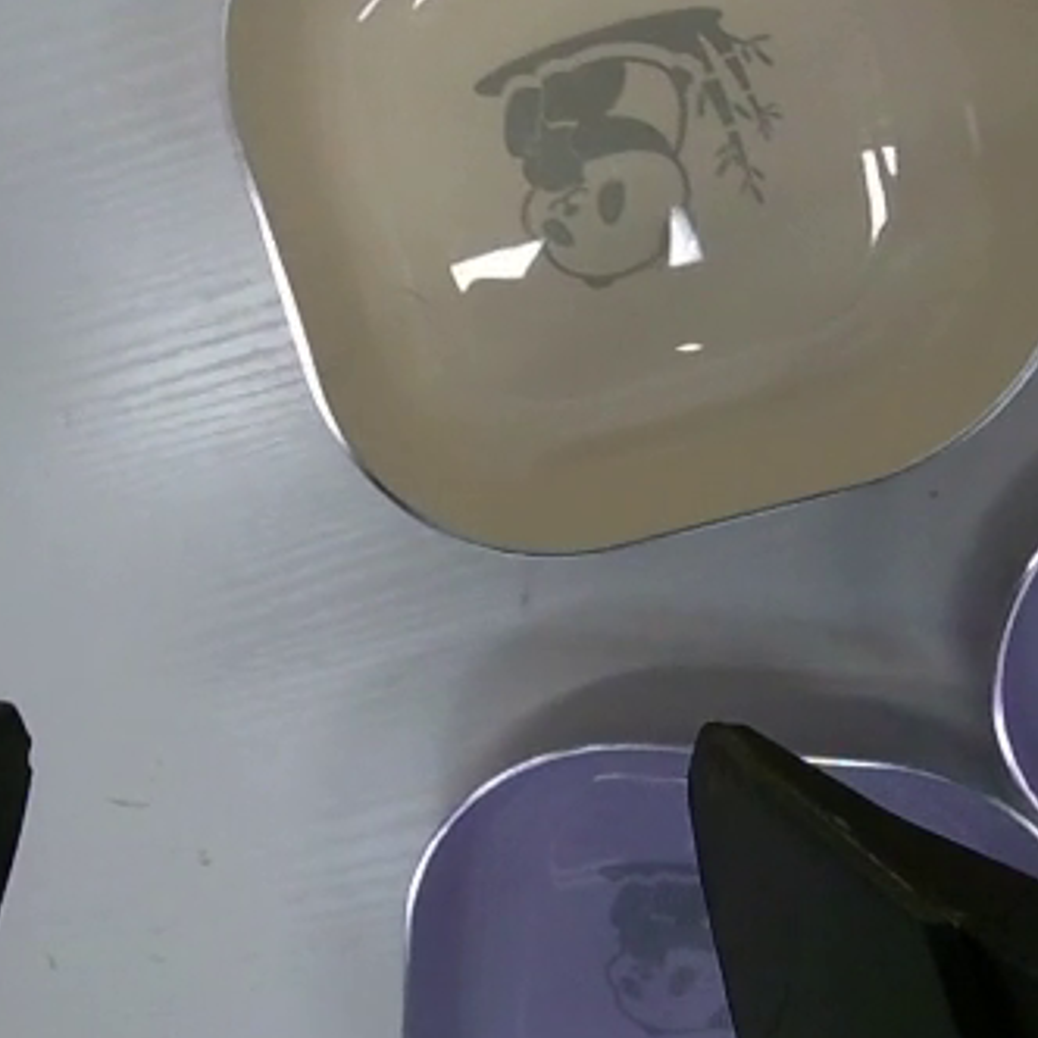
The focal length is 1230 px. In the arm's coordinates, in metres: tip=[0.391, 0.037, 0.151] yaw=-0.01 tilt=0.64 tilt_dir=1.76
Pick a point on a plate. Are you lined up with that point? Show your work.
Plate: at (667, 161)
Going straight down, the gripper lands at: (467, 525)
Offset right in the picture ≈ 0.040 m
Offset up in the picture ≈ 0.078 m
Picture right, in the arm's axes = (cos(yaw), sin(yaw)) = (cos(-0.01), sin(-0.01)) = (1.000, -0.010)
Picture up, in the arm's axes = (-sin(yaw), cos(yaw)) = (0.010, 1.000)
Move = offset right × picture right + offset up × picture up = 0.040 × (1.000, -0.010) + 0.078 × (0.010, 1.000) = (0.041, 0.078) m
New position = tip + move = (0.391, 0.037) + (0.041, 0.078) = (0.432, 0.115) m
Distance to move = √(0.041² + 0.078²) = 0.088 m
Lined up (within 0.02 m)? 0.088 ≥ 0.02, so no
